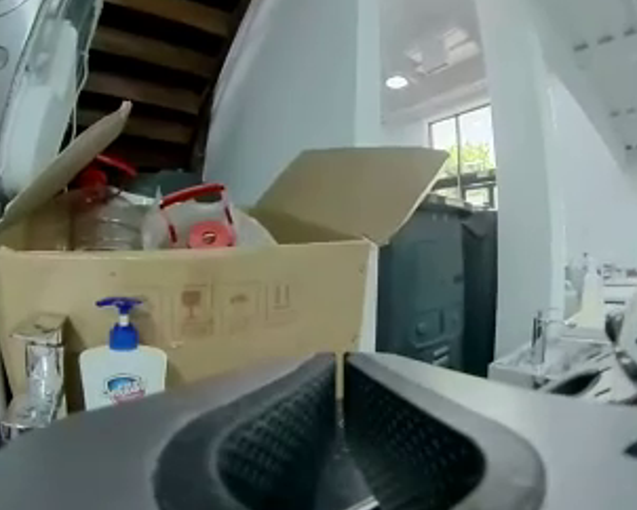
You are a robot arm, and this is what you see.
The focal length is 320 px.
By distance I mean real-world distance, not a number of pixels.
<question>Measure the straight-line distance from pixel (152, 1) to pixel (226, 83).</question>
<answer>Roughly 84.8 cm</answer>
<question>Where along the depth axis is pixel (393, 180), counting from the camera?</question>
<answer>Roughly 62.8 cm</answer>
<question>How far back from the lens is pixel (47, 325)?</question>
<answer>Roughly 28.4 cm</answer>
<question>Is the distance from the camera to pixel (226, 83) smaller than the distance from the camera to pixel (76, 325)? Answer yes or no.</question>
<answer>No</answer>
